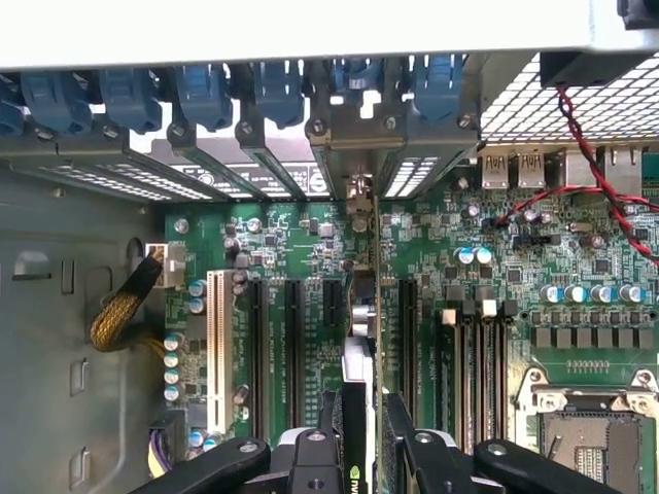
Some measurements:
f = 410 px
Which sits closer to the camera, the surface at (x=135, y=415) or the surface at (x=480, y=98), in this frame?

The surface at (x=480, y=98)

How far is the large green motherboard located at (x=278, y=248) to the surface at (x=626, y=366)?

0.20 m

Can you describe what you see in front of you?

I see the inside of an open computer case, with a green circuit board, expansion slots and cables, and my black gripper holding a card upright in the middle.

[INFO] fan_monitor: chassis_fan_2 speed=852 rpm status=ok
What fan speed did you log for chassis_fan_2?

The logged speed for chassis_fan_2 was 852 rpm.

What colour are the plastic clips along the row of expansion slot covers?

The clips are blue.

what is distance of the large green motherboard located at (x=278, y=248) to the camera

0.23 m

